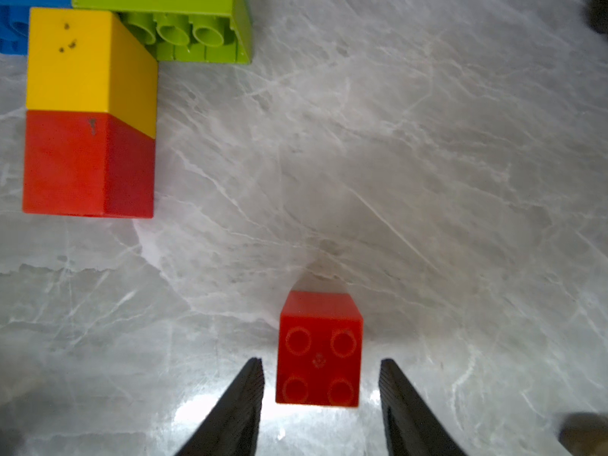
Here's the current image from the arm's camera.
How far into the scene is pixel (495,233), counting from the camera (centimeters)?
13.1 cm

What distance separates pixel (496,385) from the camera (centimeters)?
12.9 cm

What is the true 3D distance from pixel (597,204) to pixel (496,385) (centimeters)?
10.7 cm

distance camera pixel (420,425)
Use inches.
2.5 in

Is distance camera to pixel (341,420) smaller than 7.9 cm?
no

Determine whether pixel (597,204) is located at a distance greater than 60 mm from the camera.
yes

